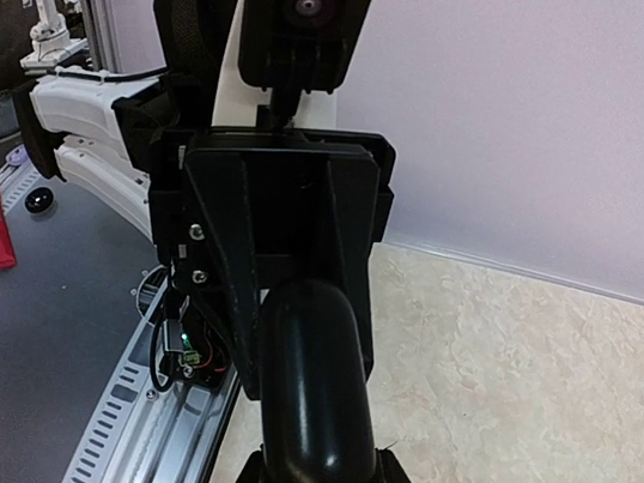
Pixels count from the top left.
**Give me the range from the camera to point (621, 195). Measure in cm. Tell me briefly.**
The camera sees point (621, 195) at a depth of 45.1 centimetres.

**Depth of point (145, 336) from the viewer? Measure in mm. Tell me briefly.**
The camera sees point (145, 336) at a depth of 415 millimetres.

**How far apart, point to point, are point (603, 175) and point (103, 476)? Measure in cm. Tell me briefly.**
Between point (603, 175) and point (103, 476), the distance is 66.6 centimetres.

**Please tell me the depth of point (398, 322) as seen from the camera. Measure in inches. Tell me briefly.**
The estimated depth of point (398, 322) from the camera is 18.0 inches.

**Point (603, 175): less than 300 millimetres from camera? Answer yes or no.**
No.

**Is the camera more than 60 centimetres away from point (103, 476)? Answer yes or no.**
No.

